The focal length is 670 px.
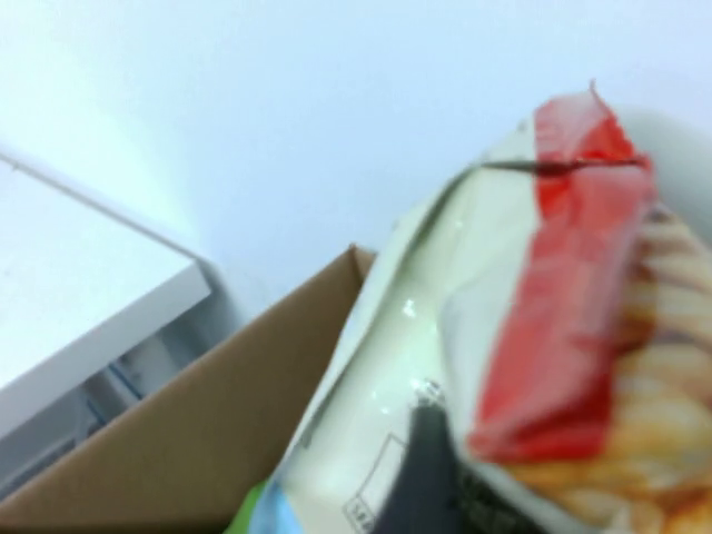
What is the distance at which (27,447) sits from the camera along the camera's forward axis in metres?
0.45

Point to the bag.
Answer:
[523,323]
